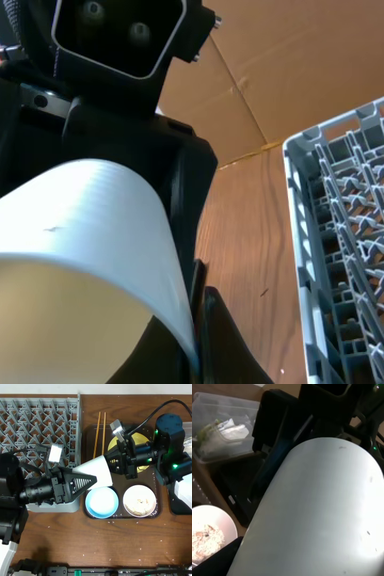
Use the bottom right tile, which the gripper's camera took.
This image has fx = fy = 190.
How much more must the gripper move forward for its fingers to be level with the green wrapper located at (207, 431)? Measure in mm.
approximately 370 mm

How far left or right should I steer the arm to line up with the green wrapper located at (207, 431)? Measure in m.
0.246 m left

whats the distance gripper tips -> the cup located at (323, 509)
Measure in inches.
approximately 1.2 in

